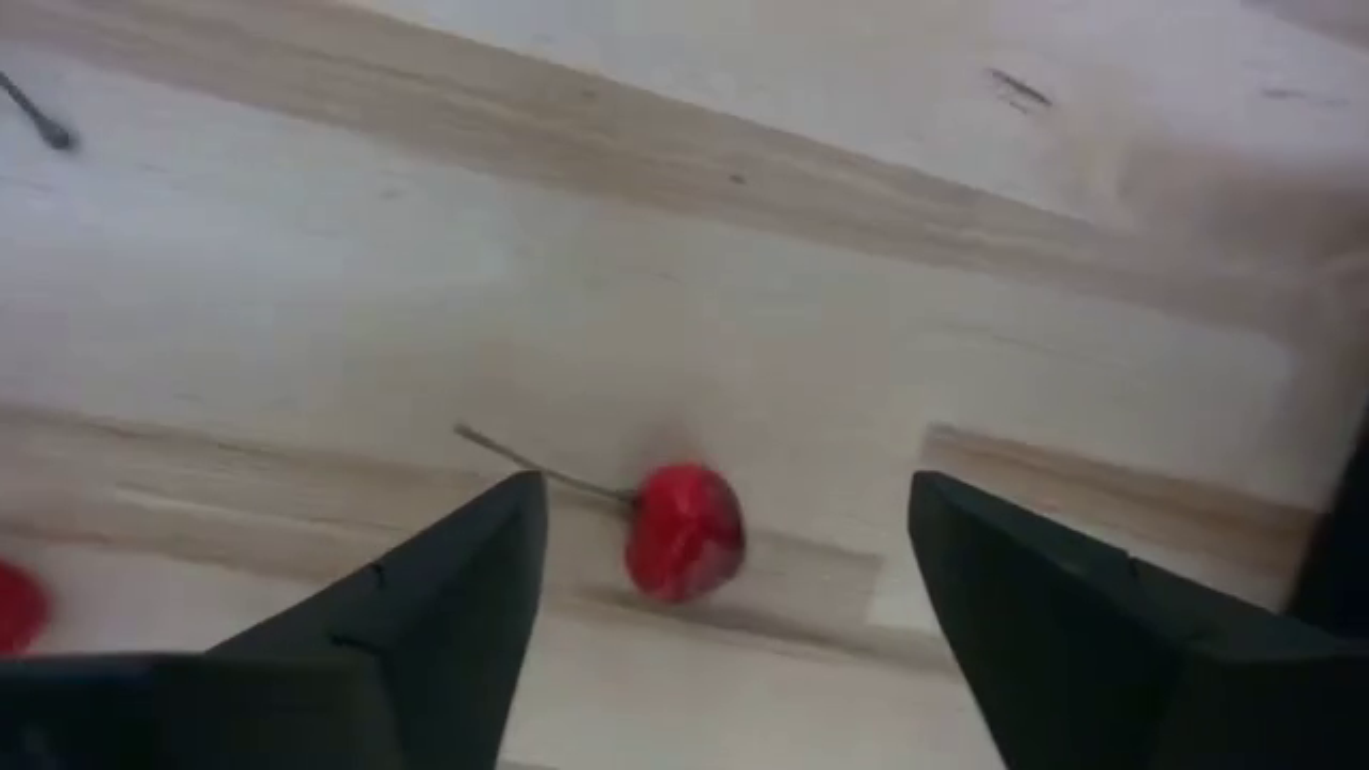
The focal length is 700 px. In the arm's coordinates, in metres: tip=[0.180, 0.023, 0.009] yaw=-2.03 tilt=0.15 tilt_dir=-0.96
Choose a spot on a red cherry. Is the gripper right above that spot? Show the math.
Red cherry: at (687, 542)
Spot straight below the gripper: (731, 454)
Error right in the image ≈ -0.009 m
Error up in the image ≈ -0.010 m
Image right, in the arm's axes = (cos(yaw), sin(yaw)) = (cos(-2.03), sin(-2.03)) = (-0.443, -0.896)
Image up, in the arm's axes = (-sin(yaw), cos(yaw)) = (0.896, -0.443)
Move = error right × image right + error up × image up = -0.009 × (-0.443, -0.896) + (-0.010) × (0.896, -0.443) = (-0.005, 0.012) m
Goal = tip + move = (0.180, 0.023) + (-0.005, 0.012) = (0.175, 0.035) m
Distance to move = √((-0.005)² + 0.012²) = 0.013 m
Lined up (within 0.02 m)? 0.013 < 0.02, so yes
